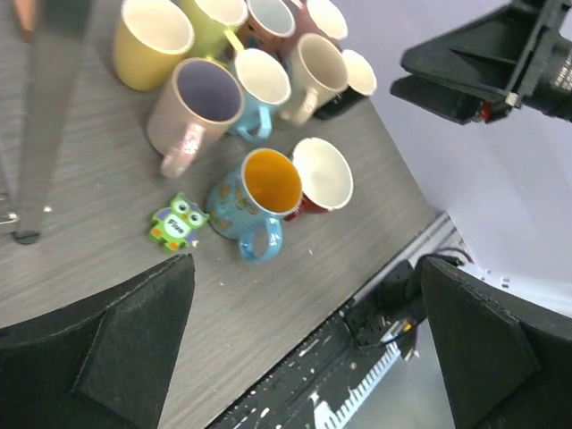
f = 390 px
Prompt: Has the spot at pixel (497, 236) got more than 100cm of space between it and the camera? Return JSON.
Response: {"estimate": false}

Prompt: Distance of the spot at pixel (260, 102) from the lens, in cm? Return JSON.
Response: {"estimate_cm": 50.2}

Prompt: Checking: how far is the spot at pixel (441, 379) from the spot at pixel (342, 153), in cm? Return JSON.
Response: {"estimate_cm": 45.1}

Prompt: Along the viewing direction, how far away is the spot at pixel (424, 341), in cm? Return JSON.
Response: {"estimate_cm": 68.2}

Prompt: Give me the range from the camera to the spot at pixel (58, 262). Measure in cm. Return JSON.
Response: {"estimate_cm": 42.2}

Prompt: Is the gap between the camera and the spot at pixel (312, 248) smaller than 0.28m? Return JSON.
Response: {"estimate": false}

